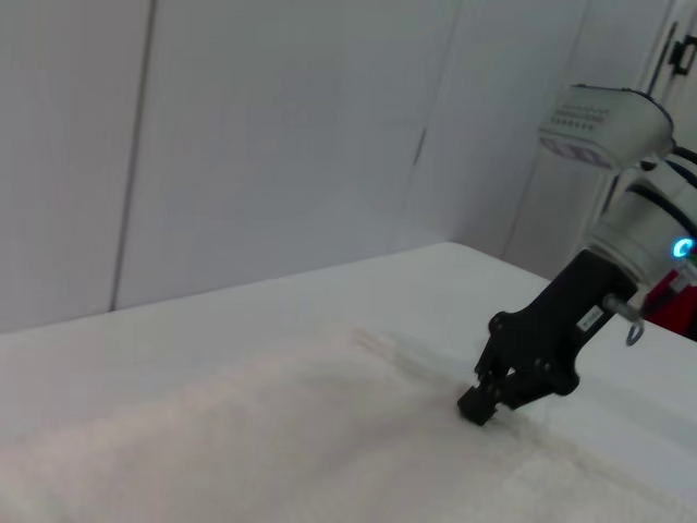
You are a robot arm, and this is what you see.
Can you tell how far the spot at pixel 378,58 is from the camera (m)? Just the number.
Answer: 0.619
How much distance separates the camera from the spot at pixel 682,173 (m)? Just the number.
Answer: 0.422
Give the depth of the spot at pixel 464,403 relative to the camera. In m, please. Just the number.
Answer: 0.464
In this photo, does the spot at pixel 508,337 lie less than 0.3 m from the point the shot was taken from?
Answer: no
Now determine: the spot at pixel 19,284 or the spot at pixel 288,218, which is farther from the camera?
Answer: spot at pixel 288,218
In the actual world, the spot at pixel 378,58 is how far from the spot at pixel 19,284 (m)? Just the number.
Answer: 0.368
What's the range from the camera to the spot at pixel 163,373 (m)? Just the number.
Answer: 0.439
